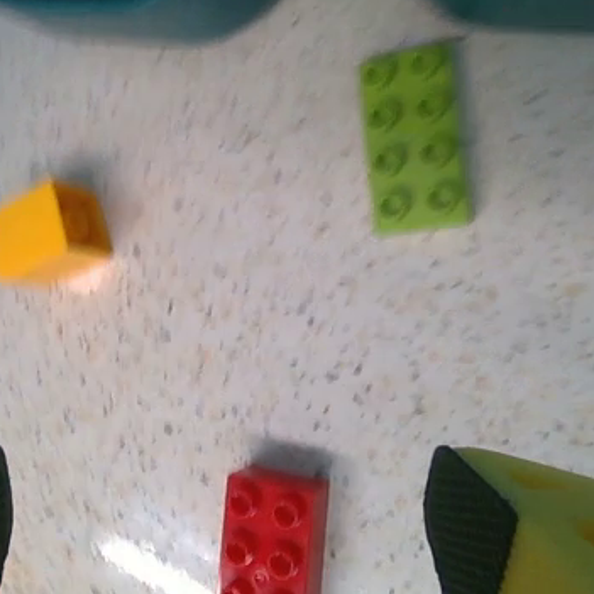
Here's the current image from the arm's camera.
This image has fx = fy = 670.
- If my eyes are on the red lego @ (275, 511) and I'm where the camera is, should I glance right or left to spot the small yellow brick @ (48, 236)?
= left
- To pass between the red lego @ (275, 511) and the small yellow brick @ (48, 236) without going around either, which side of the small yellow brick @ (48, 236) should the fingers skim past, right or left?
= right
